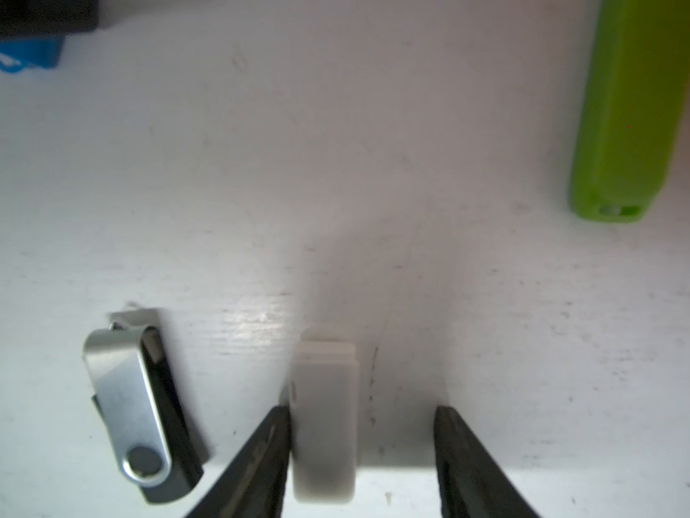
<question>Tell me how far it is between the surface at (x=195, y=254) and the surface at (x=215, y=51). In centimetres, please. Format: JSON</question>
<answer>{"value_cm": 5.2}</answer>
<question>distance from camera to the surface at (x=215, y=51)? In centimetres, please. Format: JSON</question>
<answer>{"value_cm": 7.6}</answer>
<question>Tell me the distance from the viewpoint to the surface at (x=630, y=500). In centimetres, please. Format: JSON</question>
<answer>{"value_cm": 10.3}</answer>
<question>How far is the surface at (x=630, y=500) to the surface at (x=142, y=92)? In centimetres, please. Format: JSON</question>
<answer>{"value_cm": 20.4}</answer>
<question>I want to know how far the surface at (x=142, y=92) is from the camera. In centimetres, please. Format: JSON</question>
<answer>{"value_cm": 7.9}</answer>
